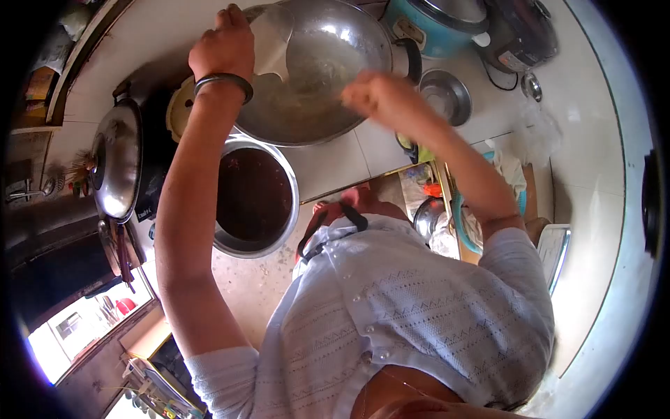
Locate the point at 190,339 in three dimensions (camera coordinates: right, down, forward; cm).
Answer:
(-15.4, 14.6, 16.0)

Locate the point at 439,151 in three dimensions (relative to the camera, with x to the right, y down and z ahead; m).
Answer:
(0.138, -0.069, 0.247)

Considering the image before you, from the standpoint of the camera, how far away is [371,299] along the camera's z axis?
20.7 centimetres

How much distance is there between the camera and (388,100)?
0.230 metres

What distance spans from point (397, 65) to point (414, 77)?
3.8cm

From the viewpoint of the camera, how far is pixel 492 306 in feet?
0.507

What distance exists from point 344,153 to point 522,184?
0.551m

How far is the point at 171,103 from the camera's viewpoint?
1.459ft

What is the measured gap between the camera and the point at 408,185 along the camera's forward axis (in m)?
1.370

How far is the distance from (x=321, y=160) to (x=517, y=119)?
0.746 m

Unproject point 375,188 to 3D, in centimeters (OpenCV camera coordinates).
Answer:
(29.9, -11.5, 144.9)

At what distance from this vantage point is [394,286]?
0.673 ft

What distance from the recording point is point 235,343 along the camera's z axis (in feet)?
0.645

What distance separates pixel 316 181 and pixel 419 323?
45.2 centimetres

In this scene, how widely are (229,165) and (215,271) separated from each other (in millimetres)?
1541

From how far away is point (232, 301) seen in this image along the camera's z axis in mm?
1623

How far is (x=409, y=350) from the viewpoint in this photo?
160mm
